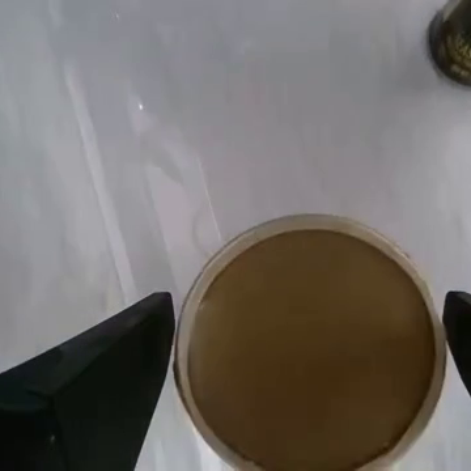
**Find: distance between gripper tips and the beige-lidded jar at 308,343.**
Approximately 12 mm.

